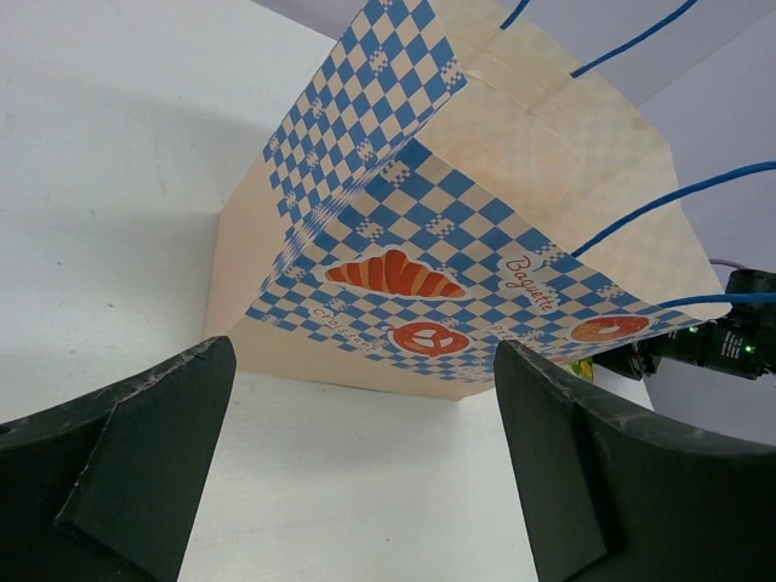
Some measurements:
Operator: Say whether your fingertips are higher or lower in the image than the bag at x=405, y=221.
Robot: lower
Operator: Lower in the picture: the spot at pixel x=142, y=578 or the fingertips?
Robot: the spot at pixel x=142, y=578
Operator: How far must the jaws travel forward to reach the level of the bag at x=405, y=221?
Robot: 0.093 meters
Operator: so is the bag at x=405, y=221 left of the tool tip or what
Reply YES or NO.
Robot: NO
